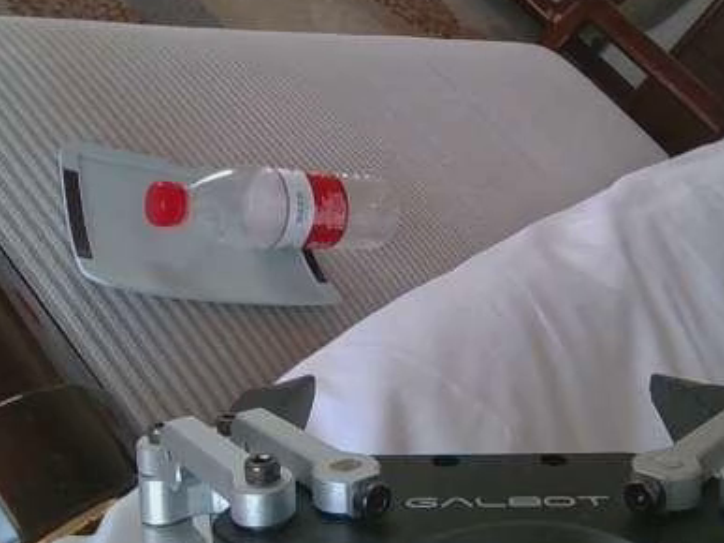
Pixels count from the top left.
width of the bottle:
6.1 cm
the bottle z-depth:
54.1 cm
